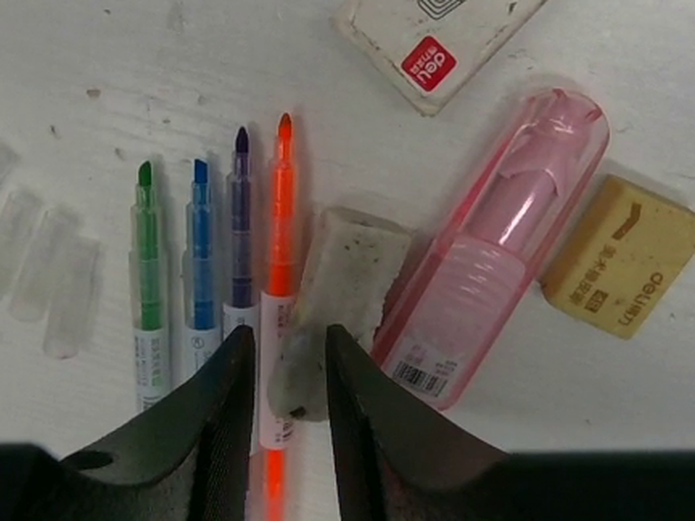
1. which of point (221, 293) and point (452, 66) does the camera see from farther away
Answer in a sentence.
Of point (221, 293) and point (452, 66), the more distant from the viewpoint is point (221, 293).
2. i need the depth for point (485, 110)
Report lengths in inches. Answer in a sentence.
In this image, the depth of point (485, 110) is roughly 5.8 inches.
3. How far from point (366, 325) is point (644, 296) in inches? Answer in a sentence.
In the real scene, point (644, 296) and point (366, 325) are separated by 2.5 inches, point to point.
